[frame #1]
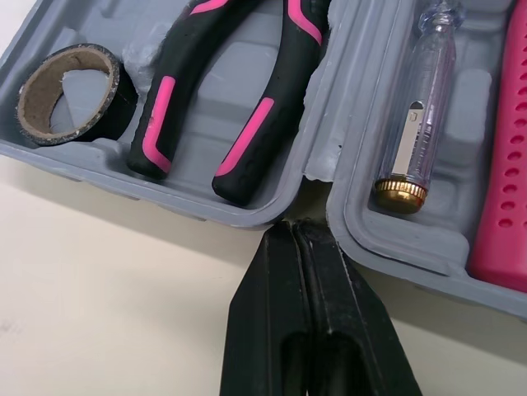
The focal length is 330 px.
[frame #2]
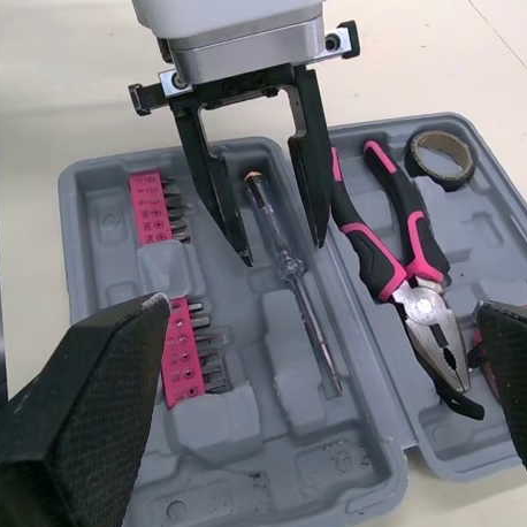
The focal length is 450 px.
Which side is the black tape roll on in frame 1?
left
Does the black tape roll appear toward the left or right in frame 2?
right
